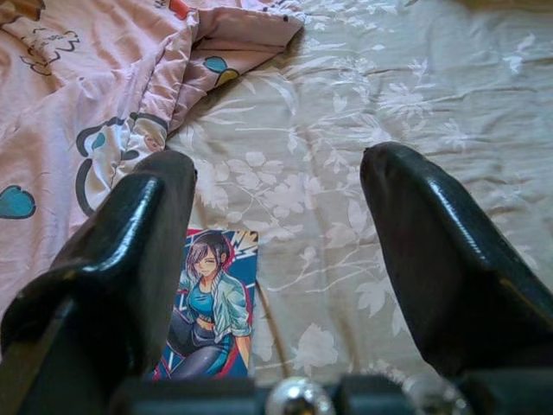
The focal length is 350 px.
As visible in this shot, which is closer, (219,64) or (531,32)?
(219,64)

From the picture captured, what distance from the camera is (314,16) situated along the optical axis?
72.2cm

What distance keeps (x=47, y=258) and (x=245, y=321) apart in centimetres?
21.6

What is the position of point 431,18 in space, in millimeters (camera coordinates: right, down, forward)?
(337, -391, 727)

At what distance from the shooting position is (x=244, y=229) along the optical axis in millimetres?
418

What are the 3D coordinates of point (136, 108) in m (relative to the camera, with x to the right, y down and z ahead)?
(-0.188, -0.130, 0.476)

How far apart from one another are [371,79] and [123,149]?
16.87 inches

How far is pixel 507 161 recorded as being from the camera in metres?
0.50

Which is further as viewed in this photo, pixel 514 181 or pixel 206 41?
pixel 206 41

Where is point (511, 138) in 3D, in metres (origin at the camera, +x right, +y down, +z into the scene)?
(0.366, -0.098, 0.525)

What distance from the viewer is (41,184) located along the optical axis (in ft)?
1.29

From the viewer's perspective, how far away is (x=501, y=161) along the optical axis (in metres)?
0.50

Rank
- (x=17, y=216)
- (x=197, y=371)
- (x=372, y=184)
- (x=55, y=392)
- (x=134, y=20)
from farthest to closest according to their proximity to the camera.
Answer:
(x=134, y=20)
(x=17, y=216)
(x=197, y=371)
(x=372, y=184)
(x=55, y=392)

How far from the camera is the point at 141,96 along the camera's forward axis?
1.600 ft

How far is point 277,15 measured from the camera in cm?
60.1

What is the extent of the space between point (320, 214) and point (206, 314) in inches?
7.15

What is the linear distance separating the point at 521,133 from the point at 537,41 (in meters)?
0.29

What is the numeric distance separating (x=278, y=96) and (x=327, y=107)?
8.4 centimetres

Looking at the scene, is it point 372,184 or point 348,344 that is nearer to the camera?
point 372,184

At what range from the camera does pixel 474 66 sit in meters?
0.64

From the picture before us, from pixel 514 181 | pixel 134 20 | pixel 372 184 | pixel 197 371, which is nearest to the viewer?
pixel 372 184

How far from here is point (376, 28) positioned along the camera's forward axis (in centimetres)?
70.3

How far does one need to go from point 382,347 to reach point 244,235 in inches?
7.36
